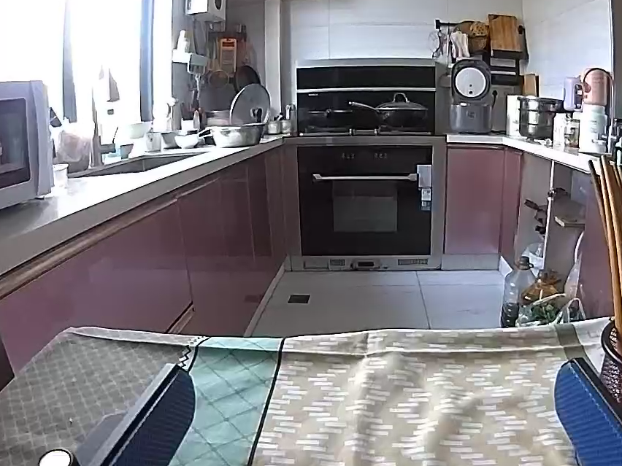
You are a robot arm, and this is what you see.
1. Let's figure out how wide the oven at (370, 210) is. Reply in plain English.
Width-wise, the oven at (370, 210) comes in at 0.82 metres.
